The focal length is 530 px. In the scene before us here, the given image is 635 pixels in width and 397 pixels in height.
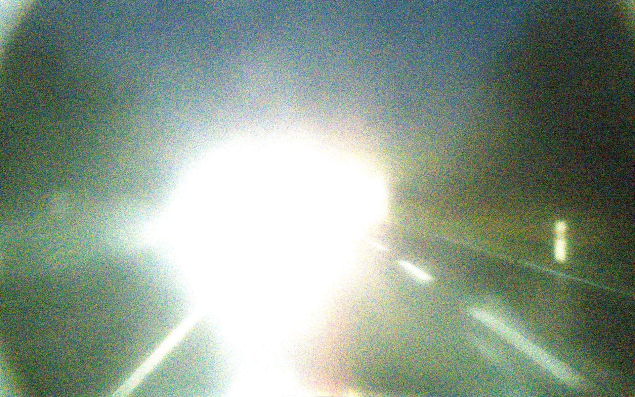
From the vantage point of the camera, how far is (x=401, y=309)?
7.42 metres

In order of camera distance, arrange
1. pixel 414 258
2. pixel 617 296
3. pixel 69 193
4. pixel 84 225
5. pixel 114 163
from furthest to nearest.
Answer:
pixel 114 163 > pixel 69 193 > pixel 84 225 > pixel 414 258 > pixel 617 296

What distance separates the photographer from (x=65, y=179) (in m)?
32.4

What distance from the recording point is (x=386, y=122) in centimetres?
5674

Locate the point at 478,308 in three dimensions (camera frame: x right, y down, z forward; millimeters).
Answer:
(2190, 1510, 7495)

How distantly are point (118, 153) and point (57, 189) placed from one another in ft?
27.0

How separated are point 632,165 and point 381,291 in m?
13.5

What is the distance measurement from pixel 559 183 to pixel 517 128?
212 inches

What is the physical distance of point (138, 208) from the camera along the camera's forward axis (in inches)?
1653

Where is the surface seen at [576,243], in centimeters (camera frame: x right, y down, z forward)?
(896, 164, 1887)

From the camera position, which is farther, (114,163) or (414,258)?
(114,163)

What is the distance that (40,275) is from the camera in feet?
37.4

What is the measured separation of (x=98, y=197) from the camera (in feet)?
117

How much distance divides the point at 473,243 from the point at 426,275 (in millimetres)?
7594

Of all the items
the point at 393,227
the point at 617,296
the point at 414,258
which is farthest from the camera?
the point at 393,227

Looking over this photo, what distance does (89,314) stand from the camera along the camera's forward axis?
7287 mm

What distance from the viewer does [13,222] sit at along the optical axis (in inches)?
576

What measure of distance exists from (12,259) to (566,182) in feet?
69.0

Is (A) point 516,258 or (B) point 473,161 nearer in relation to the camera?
(A) point 516,258

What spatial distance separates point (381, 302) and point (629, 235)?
13.3 meters

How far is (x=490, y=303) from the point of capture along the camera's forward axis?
302 inches

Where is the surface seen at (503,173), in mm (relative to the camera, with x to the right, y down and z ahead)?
(9799, -1144, 28882)

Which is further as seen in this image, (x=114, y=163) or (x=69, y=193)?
(x=114, y=163)
